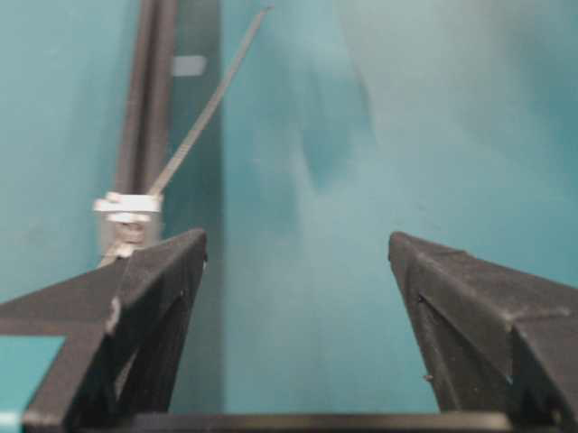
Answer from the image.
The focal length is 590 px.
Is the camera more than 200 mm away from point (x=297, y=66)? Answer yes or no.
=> yes
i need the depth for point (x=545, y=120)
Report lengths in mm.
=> Close to 363 mm.
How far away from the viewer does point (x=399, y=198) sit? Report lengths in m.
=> The depth is 0.303 m.
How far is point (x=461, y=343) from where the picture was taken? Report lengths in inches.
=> Maybe 4.6 in.
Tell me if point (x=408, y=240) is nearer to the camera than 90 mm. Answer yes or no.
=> no
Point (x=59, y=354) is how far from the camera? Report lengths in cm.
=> That's 7.3 cm.
